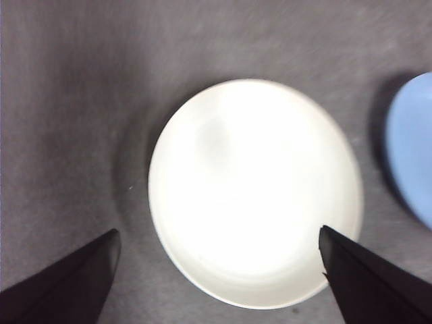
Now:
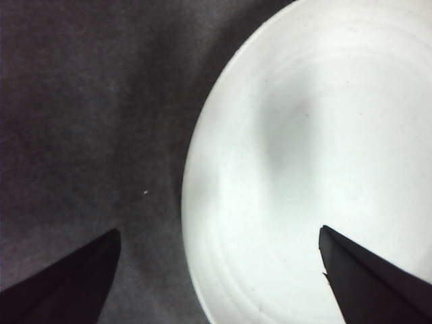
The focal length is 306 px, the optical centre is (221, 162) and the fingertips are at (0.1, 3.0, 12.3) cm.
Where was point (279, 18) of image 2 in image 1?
[203, 94]
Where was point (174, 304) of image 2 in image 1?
[147, 254]
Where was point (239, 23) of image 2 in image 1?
[181, 99]
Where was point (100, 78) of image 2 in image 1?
[107, 130]
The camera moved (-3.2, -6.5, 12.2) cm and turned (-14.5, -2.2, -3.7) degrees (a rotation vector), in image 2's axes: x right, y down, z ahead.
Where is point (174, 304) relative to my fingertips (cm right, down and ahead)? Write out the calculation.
Match in image 1: (147, 254)
Lens distortion: small
With the camera's turn undone = (147, 254) rotated by (14.5, 2.2, 3.7) degrees = (159, 169)
Disparity in y = 169 - 304 = -135 px
Pixels from centre = 169 - 162 = 7 px
Depth = (focal length * move down - pixels from centre * move ahead) / disparity = (306 * (-6.5) - 7 * 12.2) / (-135) = (-1989 - 85.4) / (-135) = -2074.4 / (-135) = 15.4 cm
Right of the camera = (x - centre x) * depth / focal length = (174 - 221) * 15.4 / 306 = -2.4 cm
Down from the camera = (y - centre y) * depth / focal length = (304 - 162) * 15.4 / 306 = 7.1 cm
Offset = (right, down, depth) - fingertips = (-2.4, 7.1, 15.4) - (0.1, 3.0, 12.3) = (-2.5, 4.1, 3.1) cm
Would closing now pinch that exact spot? no
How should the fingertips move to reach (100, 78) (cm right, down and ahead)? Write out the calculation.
Match in image 1: (107, 130)
Lens distortion: small
With the camera's turn undone = (107, 130) rotated by (14.5, 2.2, 3.7) degrees = (118, 41)
Disparity in y = 41 - 78 = -37 px
Pixels from centre = 41 - 162 = -121 px
Depth = (focal length * move down - pixels from centre * move ahead) / disparity = (306 * (-6.5) - (-121) * 12.2) / (-37) = (-1989 - (-1476.2)) / (-37) = -512.8 / (-37) = 13.9 cm
Right of the camera = (x - centre x) * depth / focal length = (100 - 221) * 13.9 / 306 = -5.5 cm
Down from the camera = (y - centre y) * depth / focal length = (78 - 162) * 13.9 / 306 = -3.8 cm
Offset = (right, down, depth) - fingertips = (-5.5, -3.8, 13.9) - (0.1, 3.0, 12.3) = (-5.6, -6.8, 1.6) cm
Would closing now pinch that exact spot? no
